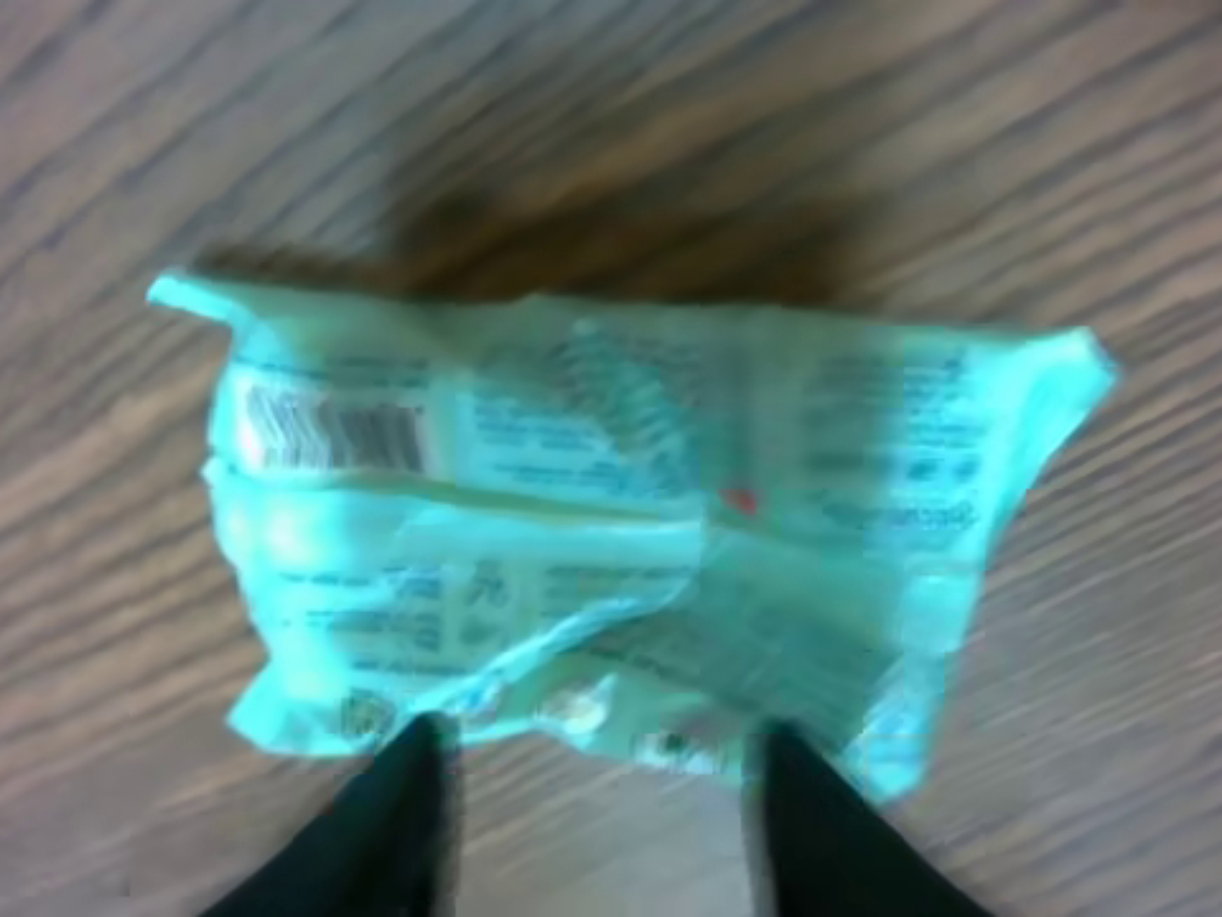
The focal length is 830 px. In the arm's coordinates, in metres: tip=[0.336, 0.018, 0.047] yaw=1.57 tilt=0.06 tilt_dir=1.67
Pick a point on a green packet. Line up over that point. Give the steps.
Green packet: pixel (548, 571)
Going straight down, the gripper lands at: (592, 532)
Gap right in the image ~ -0.007 m
Gap up in the image ~ 0.011 m (as if seen from straight overhead; perspective puts the point's pixel below the landing spot)
Image right, in the arm's axes = (cos(yaw), sin(yaw)) = (cos(1.57), sin(1.57)) = (0.001, 1.000)
Image up, in the arm's axes = (-sin(yaw), cos(yaw)) = (-1.000, 0.001)
Move = gap right * image right + gap up * image up = -0.007 * (0.001, 1.000) + 0.011 * (-1.000, 0.001) = (-0.011, -0.007) m
Goal = tip + move = (0.336, 0.018) + (-0.011, -0.007) = (0.325, 0.011) m
Length of the move = sqrt((-0.011)**2 + (-0.007)**2) = 0.013 m
Lined up before moving (within 0.02 m)? 0.013 < 0.02, so yes
